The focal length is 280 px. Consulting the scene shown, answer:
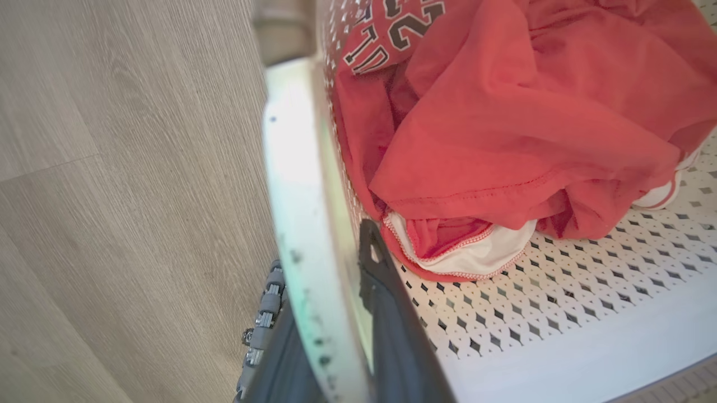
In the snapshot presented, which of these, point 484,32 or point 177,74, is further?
point 177,74

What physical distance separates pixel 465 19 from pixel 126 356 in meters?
0.664

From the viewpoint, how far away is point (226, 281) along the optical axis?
0.422 metres

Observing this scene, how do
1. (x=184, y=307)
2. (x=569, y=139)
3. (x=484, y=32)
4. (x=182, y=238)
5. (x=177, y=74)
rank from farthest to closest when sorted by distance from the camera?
(x=184, y=307), (x=182, y=238), (x=177, y=74), (x=569, y=139), (x=484, y=32)

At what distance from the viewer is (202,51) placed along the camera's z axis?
12.63 inches

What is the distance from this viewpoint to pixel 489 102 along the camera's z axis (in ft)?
0.353

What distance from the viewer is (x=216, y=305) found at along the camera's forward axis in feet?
1.426

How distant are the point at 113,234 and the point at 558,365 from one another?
0.512 metres

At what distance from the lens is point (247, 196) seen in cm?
38.2

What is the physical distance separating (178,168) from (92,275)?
0.230m

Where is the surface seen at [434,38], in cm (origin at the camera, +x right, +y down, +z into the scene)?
(3.5, -6.8, 12.0)

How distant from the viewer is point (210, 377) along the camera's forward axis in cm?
48.3

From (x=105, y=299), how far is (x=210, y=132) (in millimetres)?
328

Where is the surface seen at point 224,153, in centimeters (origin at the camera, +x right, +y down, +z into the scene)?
(-17.5, -5.0, 36.1)

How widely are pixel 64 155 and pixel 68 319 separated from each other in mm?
282

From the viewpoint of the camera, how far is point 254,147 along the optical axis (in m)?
0.363

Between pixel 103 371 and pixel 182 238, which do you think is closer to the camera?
pixel 182 238

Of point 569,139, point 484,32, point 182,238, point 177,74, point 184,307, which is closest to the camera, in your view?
point 484,32

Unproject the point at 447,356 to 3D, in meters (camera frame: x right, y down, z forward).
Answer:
(0.048, 0.088, 0.143)

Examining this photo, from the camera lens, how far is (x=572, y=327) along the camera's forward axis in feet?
0.479

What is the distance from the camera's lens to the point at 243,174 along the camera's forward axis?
37.2cm

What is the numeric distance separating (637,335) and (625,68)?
139mm

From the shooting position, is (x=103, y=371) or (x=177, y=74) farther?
(x=103, y=371)
